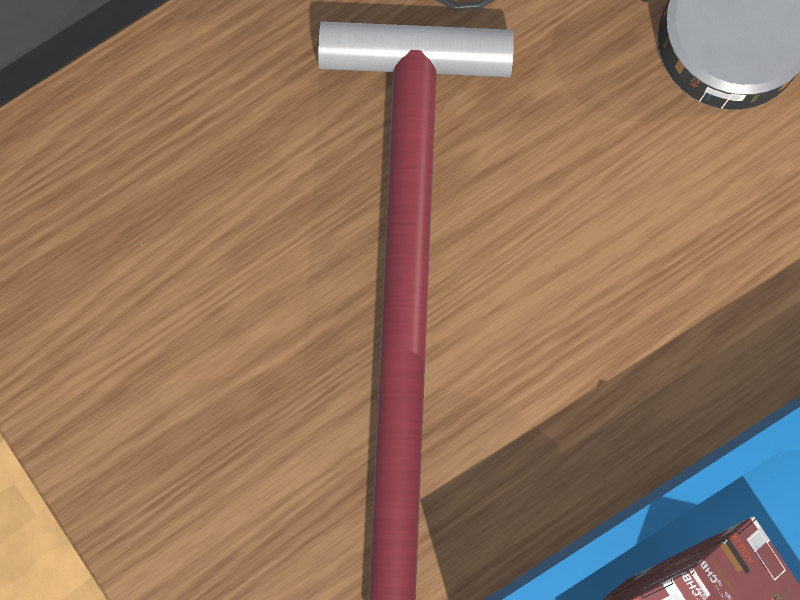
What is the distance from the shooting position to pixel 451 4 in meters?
0.787

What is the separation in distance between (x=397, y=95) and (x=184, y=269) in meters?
0.156

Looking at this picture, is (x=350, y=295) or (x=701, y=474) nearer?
(x=701, y=474)

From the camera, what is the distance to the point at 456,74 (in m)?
0.773

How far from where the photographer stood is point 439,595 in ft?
2.388

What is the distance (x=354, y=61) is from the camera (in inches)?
30.05

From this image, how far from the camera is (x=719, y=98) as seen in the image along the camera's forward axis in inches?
29.99

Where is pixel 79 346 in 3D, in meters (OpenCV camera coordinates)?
(-0.179, 0.026, 0.752)

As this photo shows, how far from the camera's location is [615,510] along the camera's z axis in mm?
737

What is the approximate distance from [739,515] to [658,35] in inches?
10.95

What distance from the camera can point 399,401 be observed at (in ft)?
2.368

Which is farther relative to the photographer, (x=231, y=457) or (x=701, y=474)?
(x=231, y=457)

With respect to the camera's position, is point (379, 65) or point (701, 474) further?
point (379, 65)

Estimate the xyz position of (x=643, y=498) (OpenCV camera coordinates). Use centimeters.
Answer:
(13.1, 10.7, 72.4)

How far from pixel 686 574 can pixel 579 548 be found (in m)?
0.064

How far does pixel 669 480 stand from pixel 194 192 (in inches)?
12.27

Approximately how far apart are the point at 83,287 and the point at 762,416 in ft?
1.270

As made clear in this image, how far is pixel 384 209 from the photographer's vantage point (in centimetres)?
76.8

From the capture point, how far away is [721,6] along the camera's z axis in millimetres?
755

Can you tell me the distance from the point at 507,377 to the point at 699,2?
0.777ft

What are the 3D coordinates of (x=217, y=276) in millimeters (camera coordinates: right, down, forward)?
(-103, -13, 760)
